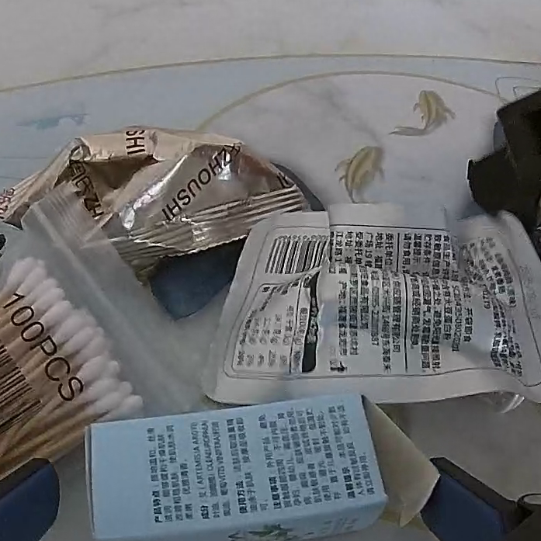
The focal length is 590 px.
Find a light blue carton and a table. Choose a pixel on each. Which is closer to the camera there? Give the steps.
Light blue carton: at (231, 476), depth ≈ 13.4 cm
Table: at (169, 11), depth ≈ 34.2 cm
Compare the depths: 13.4 < 34.2
Closer to the camera: light blue carton
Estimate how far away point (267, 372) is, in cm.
17.1
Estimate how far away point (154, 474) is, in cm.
13.4
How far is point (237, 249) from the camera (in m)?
0.21
